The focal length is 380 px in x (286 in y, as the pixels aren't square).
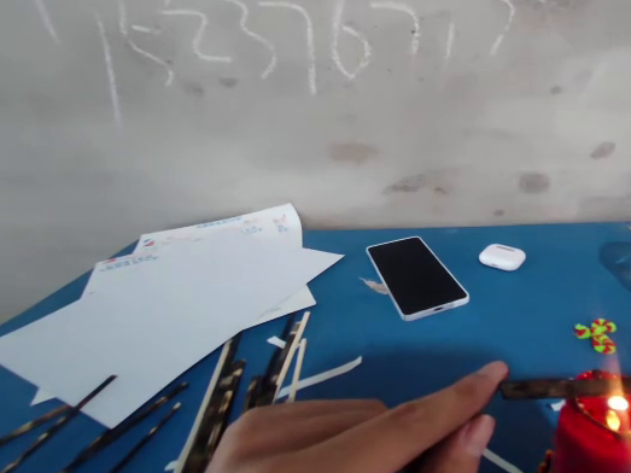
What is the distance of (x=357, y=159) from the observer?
1.831 ft

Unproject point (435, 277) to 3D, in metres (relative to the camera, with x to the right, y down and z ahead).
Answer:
(0.139, 0.069, 0.454)

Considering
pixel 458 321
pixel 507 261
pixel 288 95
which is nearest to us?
pixel 458 321

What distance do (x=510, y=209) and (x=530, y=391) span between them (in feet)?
1.525

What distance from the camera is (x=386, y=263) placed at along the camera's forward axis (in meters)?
0.504

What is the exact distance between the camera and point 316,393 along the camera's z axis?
37.7 centimetres

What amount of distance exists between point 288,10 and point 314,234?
416 mm

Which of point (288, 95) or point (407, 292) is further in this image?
point (288, 95)

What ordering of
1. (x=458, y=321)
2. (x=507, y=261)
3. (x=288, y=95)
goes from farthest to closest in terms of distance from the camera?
(x=288, y=95)
(x=507, y=261)
(x=458, y=321)

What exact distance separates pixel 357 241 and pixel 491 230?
0.204 metres

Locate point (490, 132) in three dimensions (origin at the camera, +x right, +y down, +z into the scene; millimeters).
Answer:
(232, -186, 465)

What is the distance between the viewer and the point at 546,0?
1.043 ft

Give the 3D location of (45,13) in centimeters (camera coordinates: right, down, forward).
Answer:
(-31.9, -36.1, 52.9)

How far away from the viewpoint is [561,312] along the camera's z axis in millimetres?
361

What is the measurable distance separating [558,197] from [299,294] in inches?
16.01

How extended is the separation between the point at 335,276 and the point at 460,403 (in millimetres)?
356

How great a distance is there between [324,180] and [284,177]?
0.062 m

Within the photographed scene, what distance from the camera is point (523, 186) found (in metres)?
0.510

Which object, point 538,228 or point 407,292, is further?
point 538,228

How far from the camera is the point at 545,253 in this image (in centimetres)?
44.9

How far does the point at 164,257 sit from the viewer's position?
0.657 meters

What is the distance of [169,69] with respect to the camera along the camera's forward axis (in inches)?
21.38

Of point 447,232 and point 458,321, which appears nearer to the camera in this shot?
point 458,321
